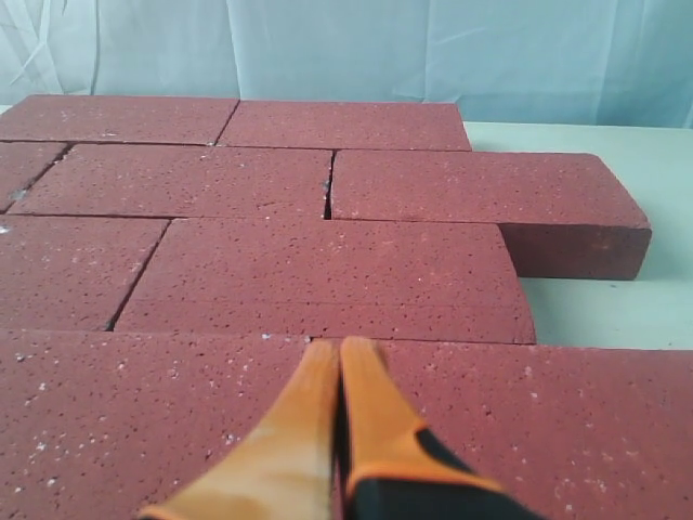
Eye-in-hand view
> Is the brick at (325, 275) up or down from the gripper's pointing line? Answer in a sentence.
Move the gripper down.
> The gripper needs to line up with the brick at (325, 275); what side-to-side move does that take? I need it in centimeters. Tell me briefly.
Best guess: 0.9 cm left.
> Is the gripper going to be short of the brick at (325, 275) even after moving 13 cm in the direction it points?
yes
